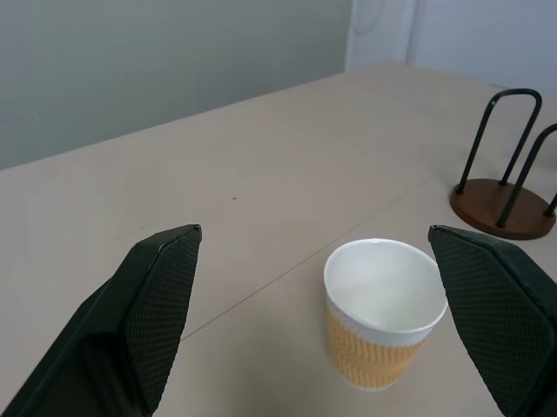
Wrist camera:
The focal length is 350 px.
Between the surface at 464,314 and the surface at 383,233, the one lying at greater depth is the surface at 383,233.
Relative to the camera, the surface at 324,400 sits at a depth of 22.5 centimetres.
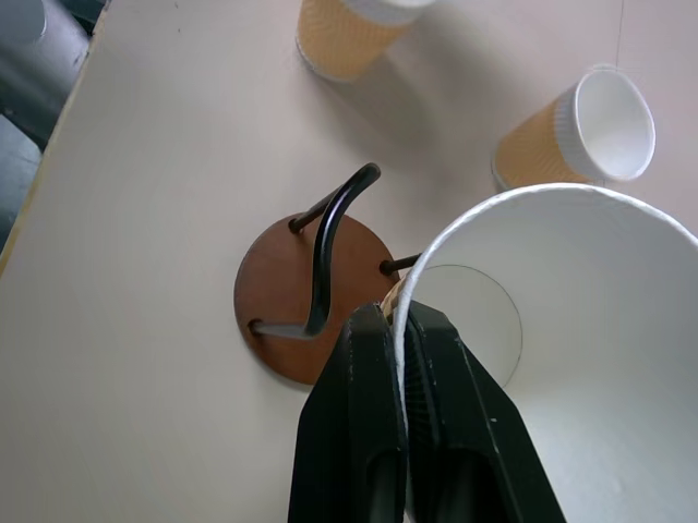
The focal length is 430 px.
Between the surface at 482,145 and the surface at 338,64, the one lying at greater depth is the surface at 482,145.
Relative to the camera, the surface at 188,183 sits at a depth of 24.5 centimetres.
